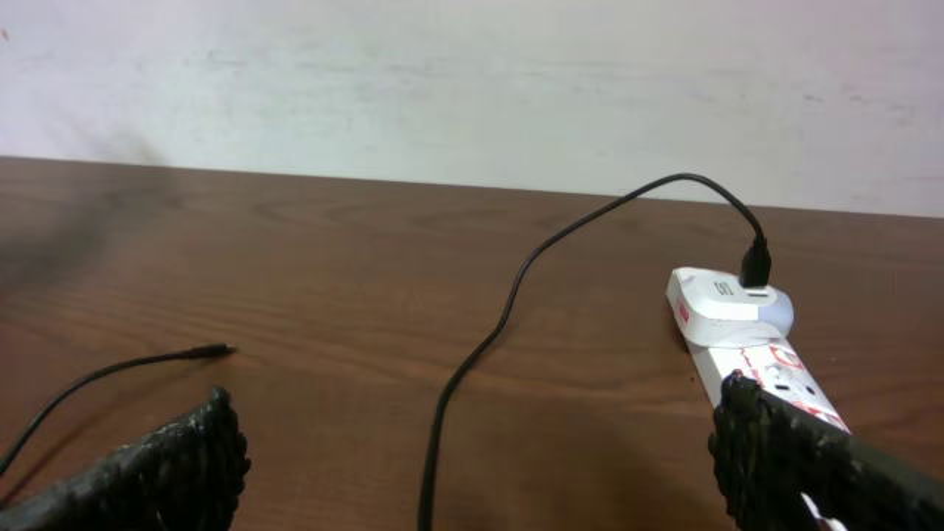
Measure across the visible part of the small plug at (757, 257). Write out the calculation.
Physical span ≈ 3.5 cm
Edge pixels: (752, 286), (762, 237)
Span in pixels = √((762 - 752)² + (286 - 237)²) = 50 px
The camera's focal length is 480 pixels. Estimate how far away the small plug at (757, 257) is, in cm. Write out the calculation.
Distance = focal length × physical span / span in pixels = 480 × 3.5 / 50 = 33.6 cm
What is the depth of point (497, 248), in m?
0.483
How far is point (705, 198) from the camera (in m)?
0.589
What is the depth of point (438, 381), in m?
0.329
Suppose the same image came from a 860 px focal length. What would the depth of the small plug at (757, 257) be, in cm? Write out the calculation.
Distance = focal length × physical span / span in pixels = 860 × 3.5 / 50 = 60.2 cm
